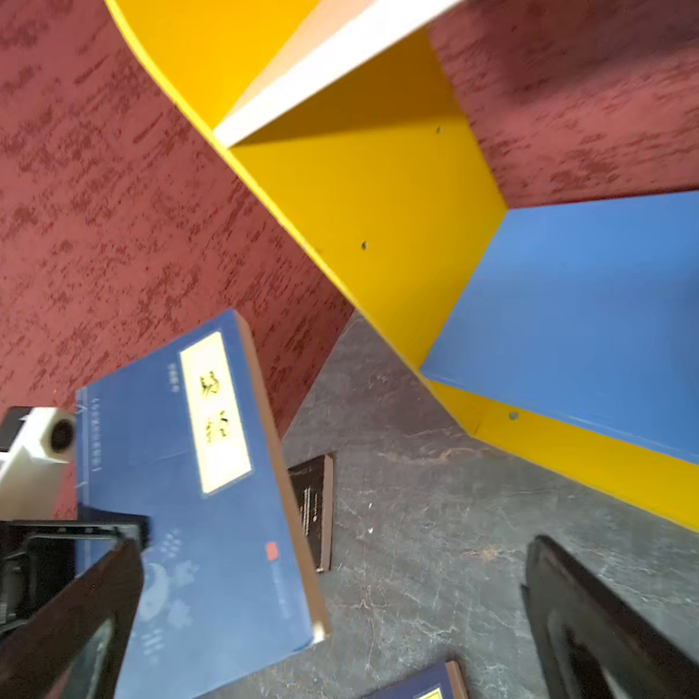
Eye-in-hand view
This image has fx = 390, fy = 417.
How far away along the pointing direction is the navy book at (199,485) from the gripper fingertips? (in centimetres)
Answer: 9.9 cm ahead.
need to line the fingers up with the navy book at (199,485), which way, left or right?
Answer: For the navy book at (199,485), it's left.
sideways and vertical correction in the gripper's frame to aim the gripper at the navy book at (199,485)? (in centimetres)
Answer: It's 7.3 cm to the left and 7.6 cm down.
